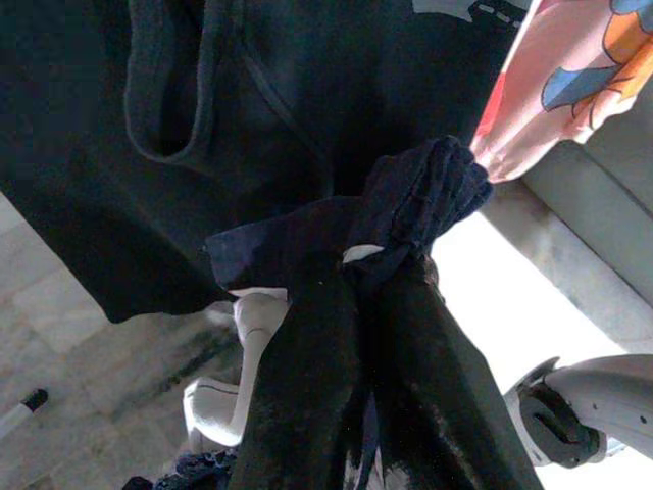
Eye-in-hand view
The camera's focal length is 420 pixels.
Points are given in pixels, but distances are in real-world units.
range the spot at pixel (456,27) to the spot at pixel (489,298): 72.2cm.
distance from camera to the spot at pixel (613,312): 88.1cm.
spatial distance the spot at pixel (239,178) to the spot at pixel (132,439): 62.5cm.
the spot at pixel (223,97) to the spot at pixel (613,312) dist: 95.6cm.
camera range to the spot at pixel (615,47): 47.6cm.
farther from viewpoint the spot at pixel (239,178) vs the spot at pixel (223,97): The spot at pixel (239,178).
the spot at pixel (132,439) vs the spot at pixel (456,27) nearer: The spot at pixel (456,27).
